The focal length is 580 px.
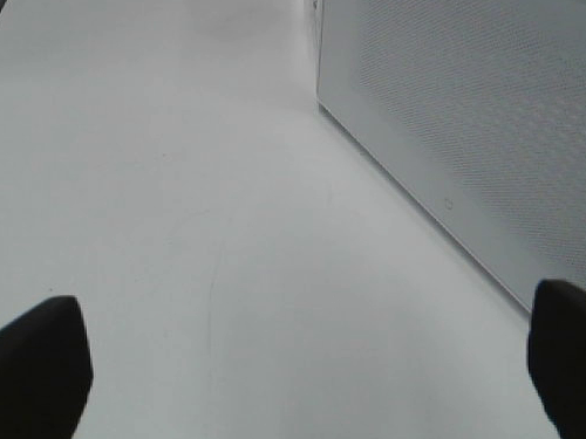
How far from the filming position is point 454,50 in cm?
35.8

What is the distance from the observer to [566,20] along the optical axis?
0.929 ft

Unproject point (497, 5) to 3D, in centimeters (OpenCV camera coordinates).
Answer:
(11.3, -11.8, 31.6)

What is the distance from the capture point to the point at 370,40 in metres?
0.43

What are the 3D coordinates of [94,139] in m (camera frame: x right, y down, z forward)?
(-0.175, -0.070, 0.516)

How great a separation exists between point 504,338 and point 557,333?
29.8 centimetres

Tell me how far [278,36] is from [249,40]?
0.03m

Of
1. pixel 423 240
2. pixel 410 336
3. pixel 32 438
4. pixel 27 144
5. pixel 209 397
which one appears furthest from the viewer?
pixel 27 144

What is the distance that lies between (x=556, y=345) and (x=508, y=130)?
259 mm

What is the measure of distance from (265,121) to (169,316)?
0.21m

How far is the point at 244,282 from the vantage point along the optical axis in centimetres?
41.8

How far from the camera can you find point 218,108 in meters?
0.55

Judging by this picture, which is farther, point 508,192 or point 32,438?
point 508,192

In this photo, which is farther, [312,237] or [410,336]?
[312,237]

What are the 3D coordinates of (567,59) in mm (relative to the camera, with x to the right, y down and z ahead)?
(140, -82, 291)

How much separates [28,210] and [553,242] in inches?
15.09

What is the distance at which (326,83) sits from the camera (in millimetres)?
512

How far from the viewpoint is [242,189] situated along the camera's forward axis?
478mm

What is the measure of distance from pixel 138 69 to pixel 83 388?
0.51 metres

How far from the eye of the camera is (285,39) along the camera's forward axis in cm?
61.7

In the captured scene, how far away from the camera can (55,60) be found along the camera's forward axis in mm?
592

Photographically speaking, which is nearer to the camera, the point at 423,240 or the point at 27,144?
the point at 423,240

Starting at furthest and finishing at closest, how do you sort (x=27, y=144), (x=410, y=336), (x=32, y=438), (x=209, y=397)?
(x=27, y=144)
(x=410, y=336)
(x=209, y=397)
(x=32, y=438)
